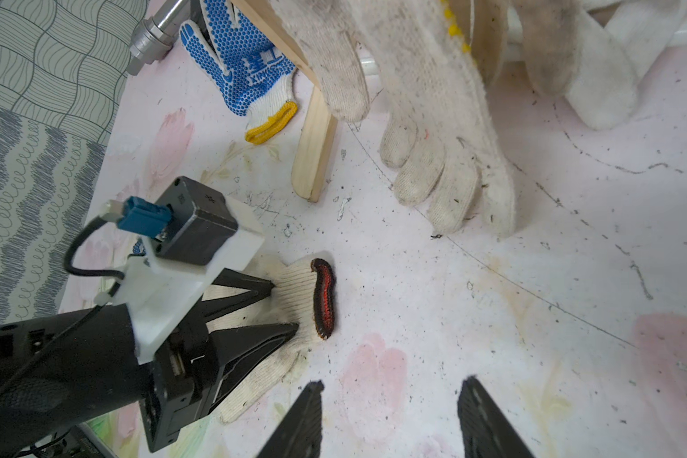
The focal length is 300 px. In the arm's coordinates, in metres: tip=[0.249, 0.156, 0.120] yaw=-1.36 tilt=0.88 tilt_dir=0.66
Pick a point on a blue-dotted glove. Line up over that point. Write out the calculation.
Blue-dotted glove: pixel (244, 62)
Going straight down, the gripper lands at: (471, 363)
Gap right in the image ≈ -0.221 m
Gap up in the image ≈ 0.281 m
Image right, in the arm's axes = (cos(yaw), sin(yaw)) = (cos(-1.36), sin(-1.36)) = (0.209, -0.978)
Image up, in the arm's axes = (-sin(yaw), cos(yaw)) = (0.978, 0.209)
Move = gap right · image right + gap up · image up = -0.221 · (0.209, -0.978) + 0.281 · (0.978, 0.209) = (0.229, 0.275) m
Target = tip + move = (0.249, 0.156) + (0.229, 0.275) = (0.478, 0.431) m
Distance to move = √(0.229² + 0.275²) = 0.358 m
Lined up already (within 0.02 m)? 0.358 ≥ 0.02, so no
